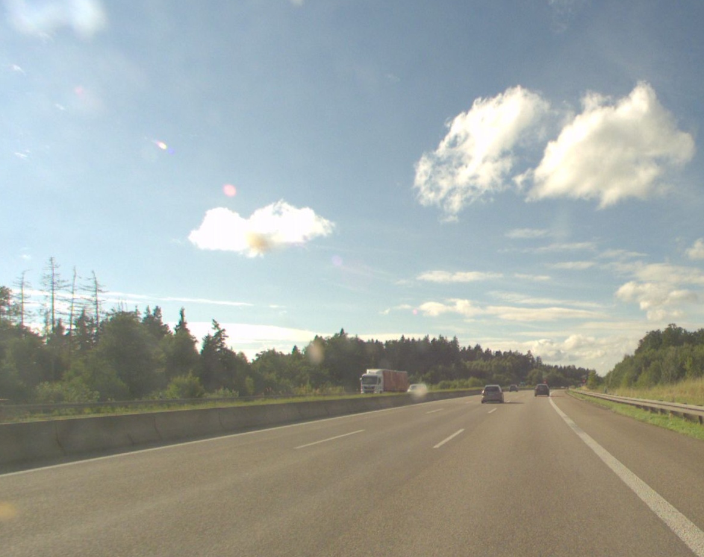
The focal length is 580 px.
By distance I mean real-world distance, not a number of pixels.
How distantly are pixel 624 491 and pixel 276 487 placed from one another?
205 inches

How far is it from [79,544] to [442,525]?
352cm

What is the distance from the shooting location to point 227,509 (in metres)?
7.54

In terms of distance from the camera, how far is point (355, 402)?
120ft

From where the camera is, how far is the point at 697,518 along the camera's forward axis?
208 inches

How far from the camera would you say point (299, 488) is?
8.87m

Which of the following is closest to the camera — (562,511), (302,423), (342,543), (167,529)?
(342,543)

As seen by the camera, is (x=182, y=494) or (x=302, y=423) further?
(x=302, y=423)

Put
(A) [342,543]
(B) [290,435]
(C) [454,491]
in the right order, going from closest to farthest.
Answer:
(A) [342,543]
(C) [454,491]
(B) [290,435]

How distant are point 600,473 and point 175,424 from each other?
1435 centimetres

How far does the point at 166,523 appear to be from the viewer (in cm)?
703

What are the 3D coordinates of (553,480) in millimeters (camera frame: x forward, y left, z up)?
(8247, -3022, -3005)

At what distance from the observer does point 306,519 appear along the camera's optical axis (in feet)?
22.0

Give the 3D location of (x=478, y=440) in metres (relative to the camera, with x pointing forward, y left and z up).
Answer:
(14.93, -3.30, -4.20)

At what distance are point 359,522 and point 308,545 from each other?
1006 mm

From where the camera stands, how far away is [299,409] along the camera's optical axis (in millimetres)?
28438

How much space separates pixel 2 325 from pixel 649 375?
82.4m

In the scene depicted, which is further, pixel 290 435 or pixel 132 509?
pixel 290 435

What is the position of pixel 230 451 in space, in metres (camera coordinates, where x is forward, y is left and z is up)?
(14.62, 2.73, -4.04)

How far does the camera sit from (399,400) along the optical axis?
47038 millimetres

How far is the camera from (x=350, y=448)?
14.4 meters

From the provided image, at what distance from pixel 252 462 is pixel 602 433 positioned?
965cm

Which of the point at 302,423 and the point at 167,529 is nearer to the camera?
the point at 167,529
